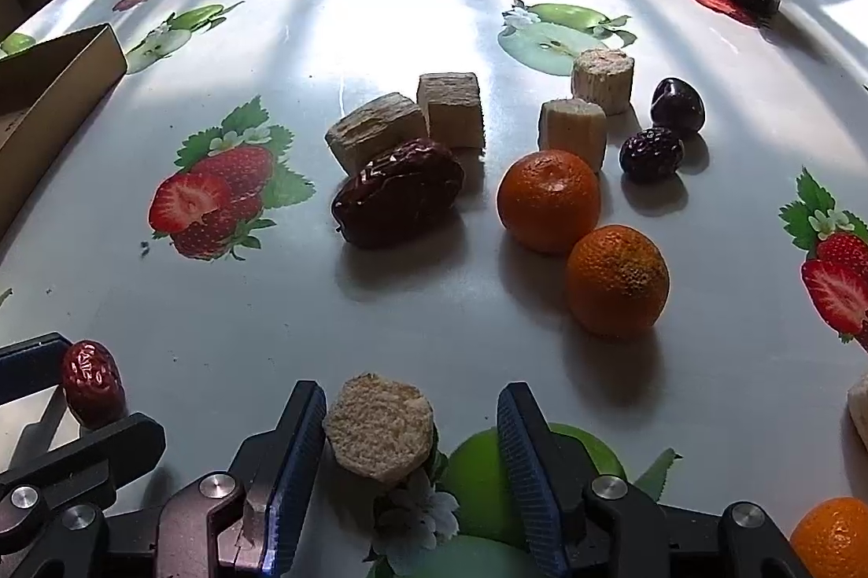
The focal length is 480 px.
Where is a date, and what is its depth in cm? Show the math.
Location: (404, 191)
Endpoints: (338, 226), (459, 164)
Apparent size = √((459 − 338)² + (226 − 164)²) = 136 px
True size ≈ 4.3 cm
Distance = focal length × true size / apparent size = 480 × 4.3 / 136 = 15.2 cm
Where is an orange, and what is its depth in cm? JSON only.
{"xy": [614, 273], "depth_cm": 11.8}
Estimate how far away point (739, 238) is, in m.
0.148
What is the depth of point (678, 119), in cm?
17.0
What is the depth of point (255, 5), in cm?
29.6
